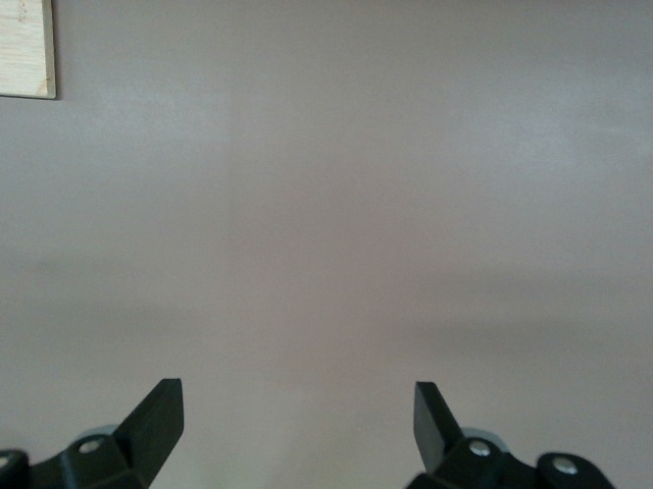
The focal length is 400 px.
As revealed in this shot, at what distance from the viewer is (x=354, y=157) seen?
535mm

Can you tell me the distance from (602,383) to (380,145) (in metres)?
0.486

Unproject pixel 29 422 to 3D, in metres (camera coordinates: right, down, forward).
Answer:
(-0.471, 0.277, 0.615)

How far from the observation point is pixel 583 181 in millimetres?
535

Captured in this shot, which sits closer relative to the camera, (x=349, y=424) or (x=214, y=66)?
(x=214, y=66)

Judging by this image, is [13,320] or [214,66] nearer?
[214,66]

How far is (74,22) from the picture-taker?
0.511 m

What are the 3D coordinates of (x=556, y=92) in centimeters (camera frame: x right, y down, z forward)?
(30.0, -20.3, 51.5)

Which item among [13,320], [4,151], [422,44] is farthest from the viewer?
[13,320]

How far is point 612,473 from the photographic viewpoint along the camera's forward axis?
61.2 cm

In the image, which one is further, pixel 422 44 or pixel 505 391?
pixel 505 391

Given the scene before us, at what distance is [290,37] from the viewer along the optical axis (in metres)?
0.509

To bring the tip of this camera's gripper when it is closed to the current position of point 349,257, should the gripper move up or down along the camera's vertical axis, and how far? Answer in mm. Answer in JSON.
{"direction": "up", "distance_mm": 44}

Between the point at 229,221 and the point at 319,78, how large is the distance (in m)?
0.228

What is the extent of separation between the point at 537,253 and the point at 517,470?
1.690ft

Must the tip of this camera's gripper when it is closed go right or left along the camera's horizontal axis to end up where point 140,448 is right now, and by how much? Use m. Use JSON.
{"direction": "left", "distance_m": 0.045}

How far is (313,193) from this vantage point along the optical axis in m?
0.544

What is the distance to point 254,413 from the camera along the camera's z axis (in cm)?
60.5

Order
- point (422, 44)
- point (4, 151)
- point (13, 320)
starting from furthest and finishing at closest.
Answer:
point (13, 320), point (4, 151), point (422, 44)

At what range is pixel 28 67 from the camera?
1.677 ft

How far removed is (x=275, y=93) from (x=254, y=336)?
1.131 feet

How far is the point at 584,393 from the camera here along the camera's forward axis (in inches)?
23.20

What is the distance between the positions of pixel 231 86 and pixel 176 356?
397 millimetres

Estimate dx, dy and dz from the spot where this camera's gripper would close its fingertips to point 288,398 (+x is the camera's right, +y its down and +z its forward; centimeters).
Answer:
(-5.1, 17.3, 43.6)

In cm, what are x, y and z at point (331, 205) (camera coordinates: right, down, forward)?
(0.3, -5.6, 54.7)

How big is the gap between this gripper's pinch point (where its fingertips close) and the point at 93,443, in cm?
7.7

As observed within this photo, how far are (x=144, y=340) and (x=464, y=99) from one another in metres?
0.570
